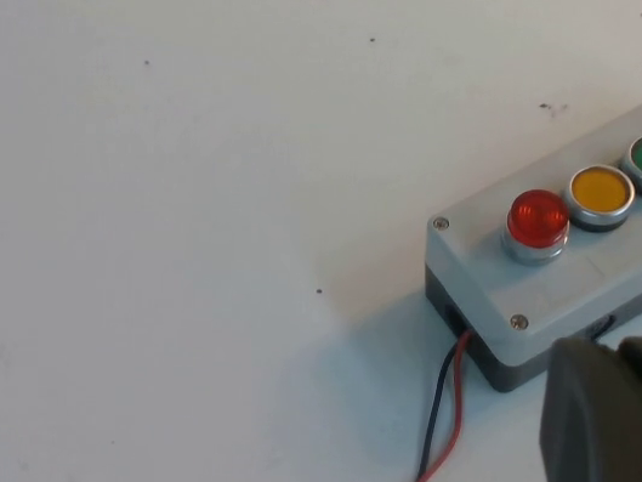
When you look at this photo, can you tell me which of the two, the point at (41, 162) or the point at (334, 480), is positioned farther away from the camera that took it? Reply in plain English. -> The point at (41, 162) is more distant.
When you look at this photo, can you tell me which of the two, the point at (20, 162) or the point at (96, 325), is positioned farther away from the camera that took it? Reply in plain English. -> The point at (20, 162) is more distant.
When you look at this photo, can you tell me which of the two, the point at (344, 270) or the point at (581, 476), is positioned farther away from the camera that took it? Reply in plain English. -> The point at (344, 270) is more distant.
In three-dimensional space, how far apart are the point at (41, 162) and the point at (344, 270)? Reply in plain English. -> Somewhere around 9.3in.
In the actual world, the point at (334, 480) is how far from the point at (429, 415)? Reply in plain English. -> It's about 2.2in.
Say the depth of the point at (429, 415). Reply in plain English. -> Somewhere near 14.6in.
